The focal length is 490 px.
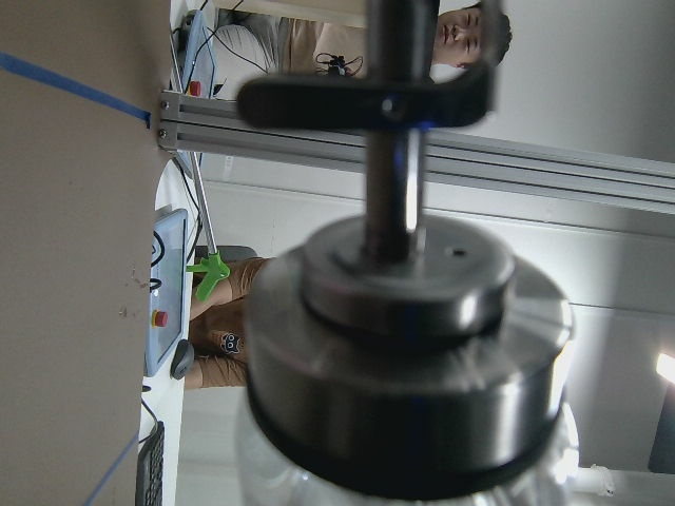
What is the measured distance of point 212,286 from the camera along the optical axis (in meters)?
1.156

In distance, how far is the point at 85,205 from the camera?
420 mm

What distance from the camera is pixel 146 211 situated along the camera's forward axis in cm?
57.4

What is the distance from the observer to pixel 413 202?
0.485 ft

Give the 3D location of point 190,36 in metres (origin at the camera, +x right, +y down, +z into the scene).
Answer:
(-0.285, -0.414, 0.937)

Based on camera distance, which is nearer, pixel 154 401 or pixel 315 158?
pixel 315 158

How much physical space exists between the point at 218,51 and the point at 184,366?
861 millimetres

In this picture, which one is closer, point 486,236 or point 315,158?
point 486,236

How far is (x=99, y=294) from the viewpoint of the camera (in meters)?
0.470

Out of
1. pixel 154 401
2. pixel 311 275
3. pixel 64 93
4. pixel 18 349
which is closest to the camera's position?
pixel 311 275

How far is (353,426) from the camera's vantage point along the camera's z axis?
5.14 inches

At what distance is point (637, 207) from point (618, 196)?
30 millimetres

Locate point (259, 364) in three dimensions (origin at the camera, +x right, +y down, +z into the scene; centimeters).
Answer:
(-2.4, 3.4, 14.7)

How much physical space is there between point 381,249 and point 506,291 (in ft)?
0.133

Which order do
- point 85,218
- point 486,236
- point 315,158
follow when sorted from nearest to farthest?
point 486,236, point 85,218, point 315,158

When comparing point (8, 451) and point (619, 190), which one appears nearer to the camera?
point (8, 451)

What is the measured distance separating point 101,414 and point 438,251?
48.3cm

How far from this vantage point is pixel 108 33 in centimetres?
42.2

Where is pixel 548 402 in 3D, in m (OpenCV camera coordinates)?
(0.062, 0.045, 0.144)

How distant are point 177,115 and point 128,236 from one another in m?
0.151

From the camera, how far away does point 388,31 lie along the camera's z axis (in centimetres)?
12.9

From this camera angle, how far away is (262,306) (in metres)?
0.158

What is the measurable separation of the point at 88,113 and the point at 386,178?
1.158ft
